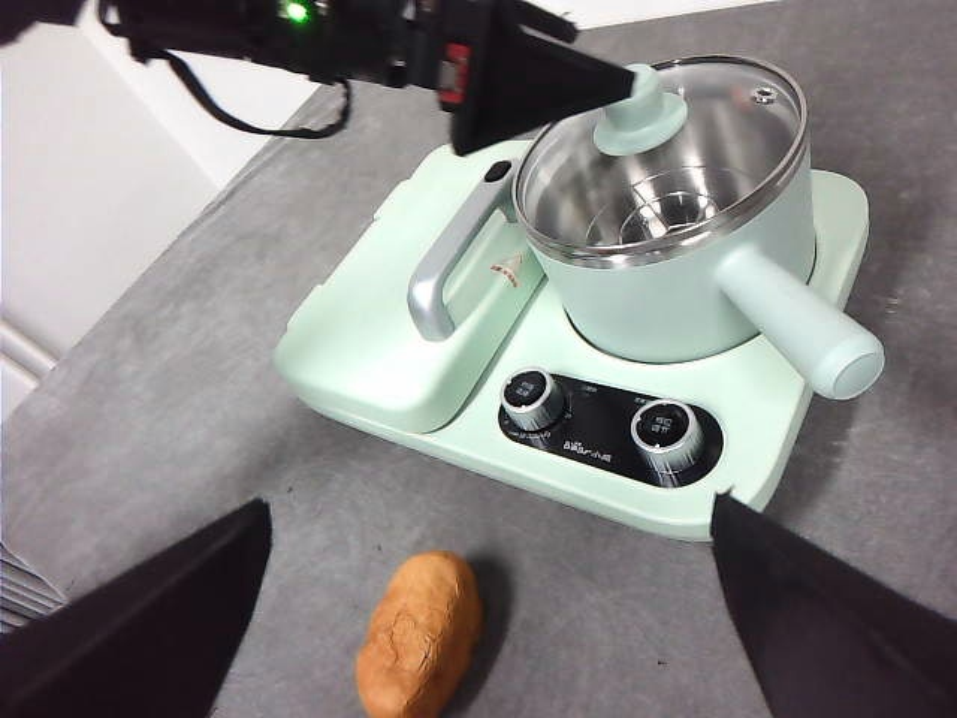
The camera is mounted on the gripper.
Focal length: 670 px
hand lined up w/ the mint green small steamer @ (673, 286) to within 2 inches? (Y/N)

N

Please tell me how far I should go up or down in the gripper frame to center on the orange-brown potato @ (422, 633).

down: 7.6 inches

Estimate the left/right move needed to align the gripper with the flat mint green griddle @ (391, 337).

left: 2.6 inches

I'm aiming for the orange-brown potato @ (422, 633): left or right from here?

left

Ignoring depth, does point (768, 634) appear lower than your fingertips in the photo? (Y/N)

Y

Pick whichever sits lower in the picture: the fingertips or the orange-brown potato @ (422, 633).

the orange-brown potato @ (422, 633)

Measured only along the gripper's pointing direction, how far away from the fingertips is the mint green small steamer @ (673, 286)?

8.6 inches

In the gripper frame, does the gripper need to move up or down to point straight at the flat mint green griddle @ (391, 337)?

down

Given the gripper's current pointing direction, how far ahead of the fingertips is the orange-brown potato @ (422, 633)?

6.9 inches

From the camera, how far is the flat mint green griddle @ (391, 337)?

17.7 inches

